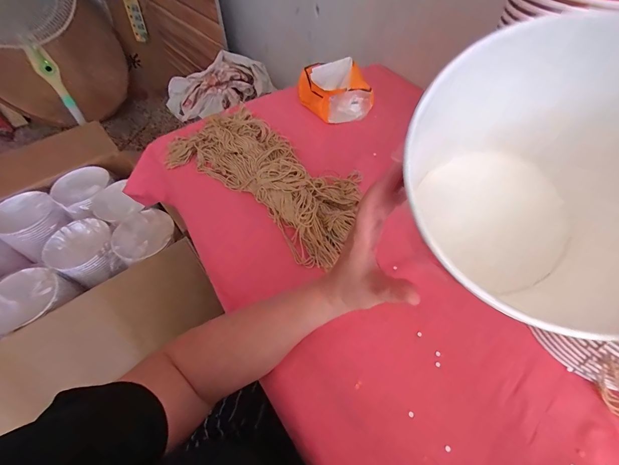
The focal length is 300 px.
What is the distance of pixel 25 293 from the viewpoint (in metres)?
0.719

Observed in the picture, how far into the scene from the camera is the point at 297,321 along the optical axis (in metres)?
0.309

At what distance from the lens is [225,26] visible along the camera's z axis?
1242 mm

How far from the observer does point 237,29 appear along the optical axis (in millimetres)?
1228

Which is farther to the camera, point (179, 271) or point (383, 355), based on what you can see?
point (179, 271)

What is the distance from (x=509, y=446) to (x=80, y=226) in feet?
3.376

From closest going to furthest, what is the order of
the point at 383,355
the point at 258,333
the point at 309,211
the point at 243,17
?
the point at 258,333, the point at 383,355, the point at 309,211, the point at 243,17

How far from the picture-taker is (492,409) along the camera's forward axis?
0.318m

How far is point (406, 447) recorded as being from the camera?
0.976 ft

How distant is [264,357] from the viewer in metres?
0.312

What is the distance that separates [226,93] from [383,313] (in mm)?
989

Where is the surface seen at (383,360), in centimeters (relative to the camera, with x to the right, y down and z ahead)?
(8.7, 14.9, 34.4)

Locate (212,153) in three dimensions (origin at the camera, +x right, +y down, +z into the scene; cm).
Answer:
(-17.3, -14.1, 53.0)

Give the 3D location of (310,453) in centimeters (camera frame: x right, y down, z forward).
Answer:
(0.1, 22.4, 30.0)

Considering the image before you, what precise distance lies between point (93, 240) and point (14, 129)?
1838 mm

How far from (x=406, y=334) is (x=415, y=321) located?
0.022 meters

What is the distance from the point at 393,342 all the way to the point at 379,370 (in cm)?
3.7

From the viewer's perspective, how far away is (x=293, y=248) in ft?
1.421

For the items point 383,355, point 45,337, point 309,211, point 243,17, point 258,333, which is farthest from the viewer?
point 243,17

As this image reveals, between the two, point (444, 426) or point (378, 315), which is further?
point (378, 315)

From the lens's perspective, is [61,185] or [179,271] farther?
[61,185]

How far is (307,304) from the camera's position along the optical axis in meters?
0.309

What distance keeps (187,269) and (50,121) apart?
177.4 centimetres
